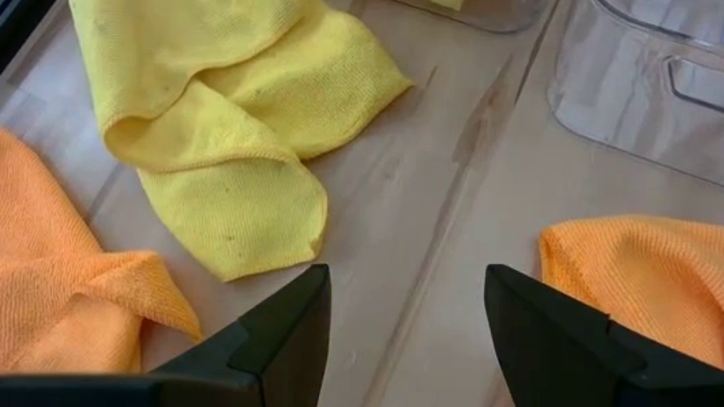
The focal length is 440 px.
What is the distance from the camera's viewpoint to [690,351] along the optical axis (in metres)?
0.190

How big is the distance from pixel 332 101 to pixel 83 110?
0.184m

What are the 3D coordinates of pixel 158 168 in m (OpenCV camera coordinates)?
(-0.125, -0.022, 0.272)

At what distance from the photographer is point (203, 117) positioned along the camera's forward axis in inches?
10.79

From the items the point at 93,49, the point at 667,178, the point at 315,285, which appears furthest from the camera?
the point at 93,49

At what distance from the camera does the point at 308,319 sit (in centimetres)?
8.0

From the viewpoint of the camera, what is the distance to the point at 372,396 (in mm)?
233

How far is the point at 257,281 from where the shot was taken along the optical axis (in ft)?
0.852

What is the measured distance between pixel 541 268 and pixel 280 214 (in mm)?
148

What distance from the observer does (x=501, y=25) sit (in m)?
0.288

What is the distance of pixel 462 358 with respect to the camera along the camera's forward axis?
0.232 meters

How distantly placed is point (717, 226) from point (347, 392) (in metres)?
0.205

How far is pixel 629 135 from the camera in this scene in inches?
10.02

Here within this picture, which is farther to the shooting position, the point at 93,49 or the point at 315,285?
the point at 93,49

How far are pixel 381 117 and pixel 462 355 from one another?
5.88 inches

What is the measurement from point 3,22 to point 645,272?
0.450m

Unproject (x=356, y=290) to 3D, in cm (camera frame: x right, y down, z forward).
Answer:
(-0.3, 4.9, 25.0)

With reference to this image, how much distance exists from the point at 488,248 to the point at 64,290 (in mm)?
240

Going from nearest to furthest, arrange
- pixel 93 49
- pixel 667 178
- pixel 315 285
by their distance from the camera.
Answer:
pixel 315 285, pixel 667 178, pixel 93 49

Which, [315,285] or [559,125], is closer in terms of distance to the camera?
[315,285]

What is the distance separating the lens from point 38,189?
0.939ft

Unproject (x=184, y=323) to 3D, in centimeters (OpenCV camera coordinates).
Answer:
(-9.7, 6.6, 24.2)
